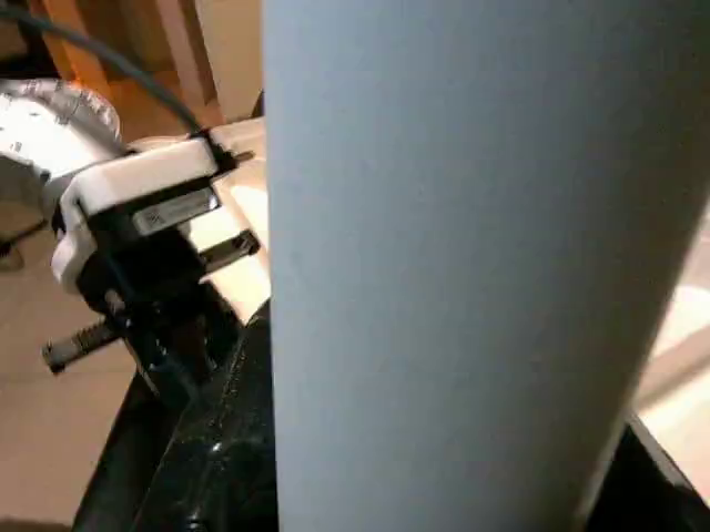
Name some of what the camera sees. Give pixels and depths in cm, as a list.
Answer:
- held leg [466,254]: 4.5 cm

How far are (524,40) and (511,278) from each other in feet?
0.07

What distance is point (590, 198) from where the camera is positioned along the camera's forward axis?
0.137 feet

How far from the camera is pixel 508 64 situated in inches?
1.49

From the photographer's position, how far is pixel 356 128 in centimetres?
4.2

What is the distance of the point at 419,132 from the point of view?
0.04 metres

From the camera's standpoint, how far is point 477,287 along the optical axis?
0.151 feet

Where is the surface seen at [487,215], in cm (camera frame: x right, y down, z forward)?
(1.3, -0.5, 4.3)

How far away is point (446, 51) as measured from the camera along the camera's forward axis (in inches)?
1.50

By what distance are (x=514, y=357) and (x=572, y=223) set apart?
0.64 inches

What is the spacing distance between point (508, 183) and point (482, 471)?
0.04 metres

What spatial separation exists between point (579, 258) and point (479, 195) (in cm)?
1.3

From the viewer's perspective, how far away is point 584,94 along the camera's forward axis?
38 mm

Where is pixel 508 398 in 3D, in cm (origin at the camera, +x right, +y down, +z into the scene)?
(1.8, 1.5, 5.1)

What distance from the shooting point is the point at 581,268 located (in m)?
0.04
